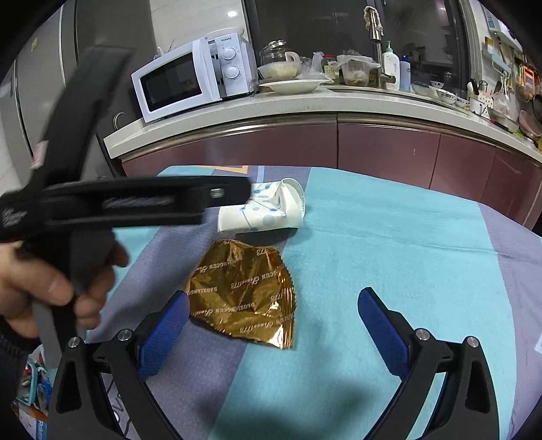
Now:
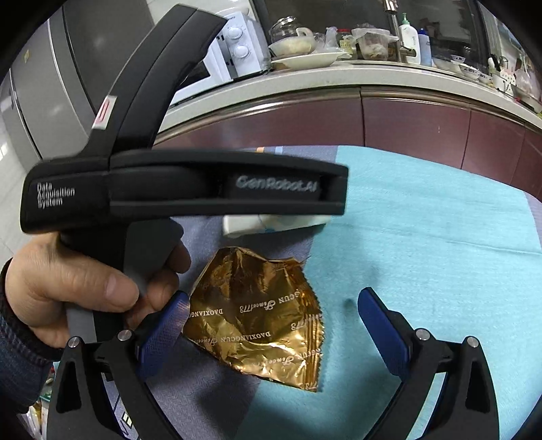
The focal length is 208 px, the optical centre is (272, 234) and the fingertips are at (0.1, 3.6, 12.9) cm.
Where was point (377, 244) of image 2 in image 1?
[337, 242]
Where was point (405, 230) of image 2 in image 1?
[360, 233]
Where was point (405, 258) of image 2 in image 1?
[360, 253]
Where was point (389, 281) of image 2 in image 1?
[347, 269]
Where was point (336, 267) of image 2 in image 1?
[306, 259]
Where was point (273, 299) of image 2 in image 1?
[257, 276]
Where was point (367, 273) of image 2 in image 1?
[329, 263]
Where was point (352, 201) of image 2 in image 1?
[318, 211]
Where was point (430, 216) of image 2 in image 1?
[382, 222]
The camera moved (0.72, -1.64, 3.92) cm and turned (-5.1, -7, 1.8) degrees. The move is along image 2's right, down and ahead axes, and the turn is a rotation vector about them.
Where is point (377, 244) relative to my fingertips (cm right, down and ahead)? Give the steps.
Match in image 1: (337, 242)
Lens distortion: small
With the camera's turn undone = (337, 242) rotated by (5.1, 7, -1.8) degrees = (366, 221)
Disparity in y = 221 − 244 = -23 px
Pixels from centre = 221 − 234 = -13 px
Depth = (focal length × move down − pixels from centre × move ahead) ÷ disparity = (208 × (-1.64) − (-13) × 3.92) ÷ (-23) = (-341.12 − (-50.96)) ÷ (-23) = -290.16 ÷ (-23) = 12.6 cm
Right of the camera ≈ 7.0 cm
Down from the camera ≈ 0.7 cm
From the fingertips = (right, down, depth) − fingertips = (7.0, 0.7, 12.6) − (0.1, 3.6, 12.9) = (6.9, -2.9, -0.3) cm
Between the fingers? no
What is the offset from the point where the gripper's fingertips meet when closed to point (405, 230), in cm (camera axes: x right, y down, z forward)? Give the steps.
Match in image 1: (360, 233)
Lens distortion: large, but it mostly cancels out here
With the camera's turn undone = (360, 233) rotated by (5.1, 7, -1.8) degrees = (392, 210)
Disparity in y = 210 − 230 = -20 px
Pixels from centre = 210 − 234 = -24 px
Depth = (focal length × move down − pixels from centre × move ahead) ÷ disparity = (208 × (-1.64) − (-24) × 3.92) ÷ (-20) = (-341.12 − (-94.08)) ÷ (-20) = -247.04 ÷ (-20) = 12.4 cm
Right of the camera ≈ 9.4 cm
Down from the camera ≈ -0.3 cm
From the fingertips = (right, down, depth) − fingertips = (9.4, -0.3, 12.4) − (0.1, 3.6, 12.9) = (9.3, -3.9, -0.5) cm
Between the fingers? no
